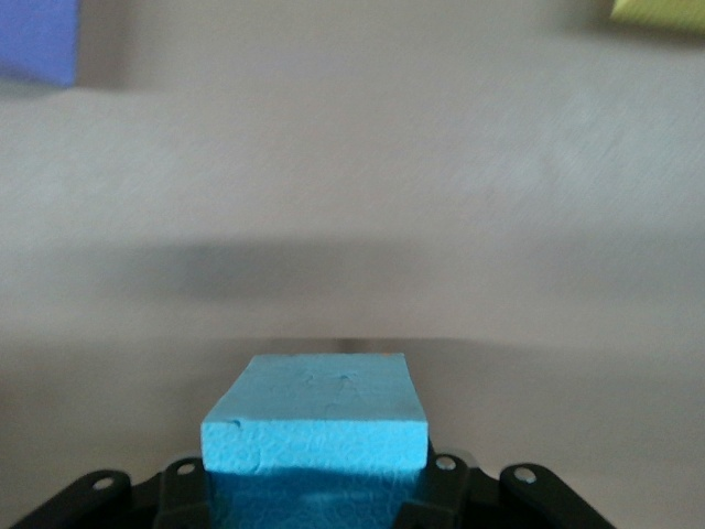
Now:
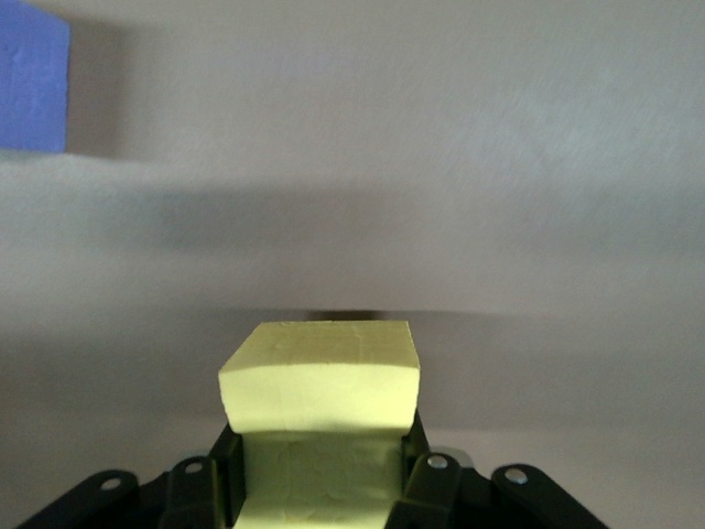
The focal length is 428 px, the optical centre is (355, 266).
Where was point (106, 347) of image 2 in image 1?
[108, 284]
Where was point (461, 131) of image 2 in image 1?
[460, 39]
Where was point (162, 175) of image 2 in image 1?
[166, 103]
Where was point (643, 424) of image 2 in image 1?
[677, 349]
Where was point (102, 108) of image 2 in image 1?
[110, 40]
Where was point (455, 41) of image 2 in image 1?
out of view
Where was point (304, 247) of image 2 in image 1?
[306, 168]
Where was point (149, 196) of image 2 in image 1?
[153, 125]
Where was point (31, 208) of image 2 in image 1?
[40, 144]
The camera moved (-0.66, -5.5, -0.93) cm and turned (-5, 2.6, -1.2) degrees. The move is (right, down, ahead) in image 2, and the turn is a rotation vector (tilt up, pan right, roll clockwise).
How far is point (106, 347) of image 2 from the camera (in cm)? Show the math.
Match in image 1: (108, 284)
Lens distortion: small
Without the rotation = (108, 284) rotated by (5, -2.6, 1.2) degrees = (81, 241)
Disparity in y = 241 - 347 = -106 px
Pixels from centre = 241 - 266 = -25 px
Depth = (focal length * move down - pixels from centre * move ahead) / disparity = (428 * (-5.5) - (-25) * (-0.93)) / (-106) = (-2354 - 23.25) / (-106) = -2377.25 / (-106) = 22.4 cm
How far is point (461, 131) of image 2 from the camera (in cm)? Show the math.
Match in image 1: (460, 39)
Lens distortion: small
Without the rotation = (460, 39) rotated by (5, -2.6, 1.2) degrees = (450, -6)
Disparity in y = -6 - 131 = -137 px
Pixels from centre = -6 - 266 = -272 px
Depth = (focal length * move down - pixels from centre * move ahead) / disparity = (428 * (-5.5) - (-272) * (-0.93)) / (-137) = (-2354 - 252.96) / (-137) = -2606.96 / (-137) = 19.0 cm
